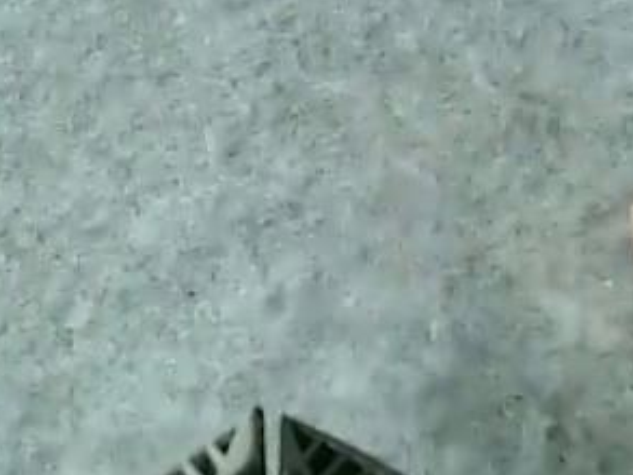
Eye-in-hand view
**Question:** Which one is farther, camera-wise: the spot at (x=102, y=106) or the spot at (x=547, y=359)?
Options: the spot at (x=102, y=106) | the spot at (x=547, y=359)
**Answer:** the spot at (x=102, y=106)

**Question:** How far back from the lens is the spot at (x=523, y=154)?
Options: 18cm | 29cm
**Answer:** 18cm

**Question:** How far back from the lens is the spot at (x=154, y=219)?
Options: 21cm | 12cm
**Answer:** 21cm

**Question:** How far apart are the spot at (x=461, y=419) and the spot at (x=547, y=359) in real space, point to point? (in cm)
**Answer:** 2cm

